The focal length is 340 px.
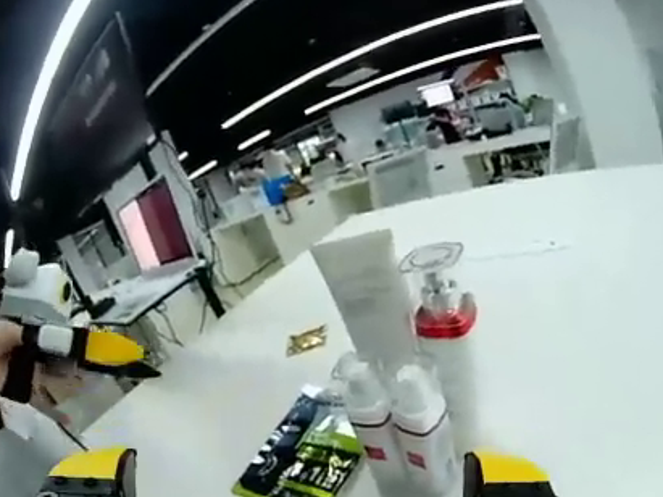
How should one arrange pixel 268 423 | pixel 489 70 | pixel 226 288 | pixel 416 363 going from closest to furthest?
pixel 416 363 → pixel 268 423 → pixel 226 288 → pixel 489 70

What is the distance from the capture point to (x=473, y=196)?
101.3 centimetres

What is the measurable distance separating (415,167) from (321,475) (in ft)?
6.488

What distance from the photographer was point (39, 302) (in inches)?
8.85

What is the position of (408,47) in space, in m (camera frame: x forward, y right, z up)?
(4.635, 1.303, 3.200)

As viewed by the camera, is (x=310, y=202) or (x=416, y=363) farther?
(x=310, y=202)

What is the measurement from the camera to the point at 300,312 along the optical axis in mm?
632

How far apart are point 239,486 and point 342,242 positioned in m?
0.248

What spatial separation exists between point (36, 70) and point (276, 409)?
2.659m

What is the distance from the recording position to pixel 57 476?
0.056 m

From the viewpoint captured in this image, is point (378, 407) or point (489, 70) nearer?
point (378, 407)

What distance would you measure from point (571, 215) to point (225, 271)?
11.881ft

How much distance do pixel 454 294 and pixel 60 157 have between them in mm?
1232

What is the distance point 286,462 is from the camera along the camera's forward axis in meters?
0.275

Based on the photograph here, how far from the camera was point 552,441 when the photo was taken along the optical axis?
0.641 ft

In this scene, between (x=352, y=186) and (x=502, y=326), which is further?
(x=352, y=186)

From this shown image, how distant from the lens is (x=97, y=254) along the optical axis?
3929 mm

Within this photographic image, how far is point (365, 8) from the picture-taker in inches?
137.81

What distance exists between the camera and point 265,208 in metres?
3.195

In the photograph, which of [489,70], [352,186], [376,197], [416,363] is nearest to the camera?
[416,363]

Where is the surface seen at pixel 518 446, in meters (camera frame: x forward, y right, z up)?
(0.208, 0.156, -0.147)

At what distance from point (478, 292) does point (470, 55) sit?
576.3cm

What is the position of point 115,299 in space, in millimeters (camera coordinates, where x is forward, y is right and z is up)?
(858, -639, -136)
